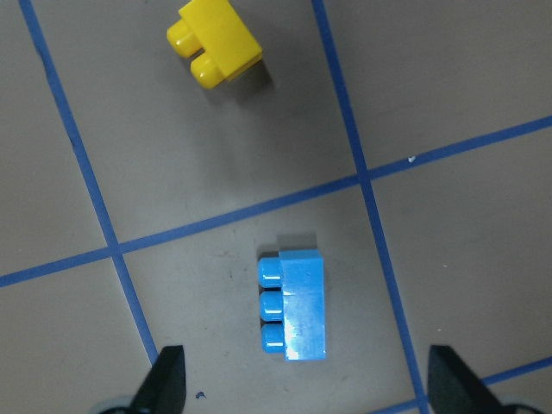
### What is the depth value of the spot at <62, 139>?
About 35.2 cm.

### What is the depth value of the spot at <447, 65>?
About 36.1 cm.

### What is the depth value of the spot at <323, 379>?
About 40.2 cm.

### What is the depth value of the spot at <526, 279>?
About 39.6 cm.

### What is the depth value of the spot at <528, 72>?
About 36.6 cm.

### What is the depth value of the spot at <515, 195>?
About 38.3 cm.

